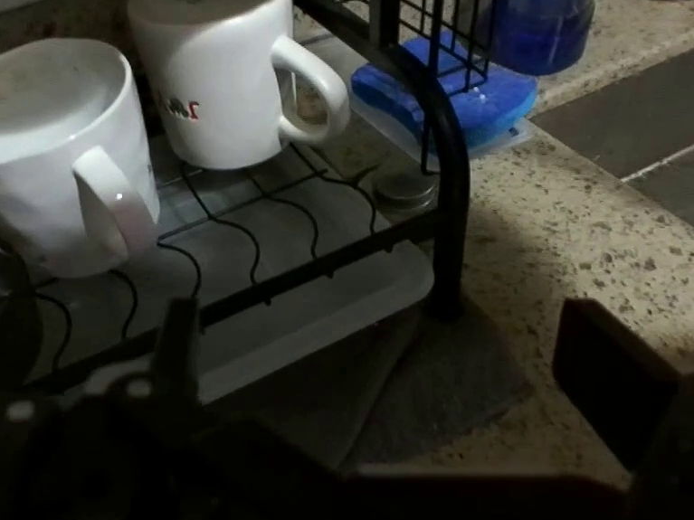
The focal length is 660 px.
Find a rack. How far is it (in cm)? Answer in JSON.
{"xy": [395, 12], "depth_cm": 33.3}
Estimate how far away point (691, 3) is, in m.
0.62
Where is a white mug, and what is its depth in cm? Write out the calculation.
Location: (211, 5)
Edges: (151, 86), (292, 38)
Size in the image = √((292 − 151)² + (86 − 38)²) = 149 px
Actual size ≈ 8.7 cm
Depth = focal length × actual size ÷ size in the image = 660 × 8.7 ÷ 149 = 38.5 cm
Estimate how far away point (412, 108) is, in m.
0.41
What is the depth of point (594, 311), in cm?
14.6
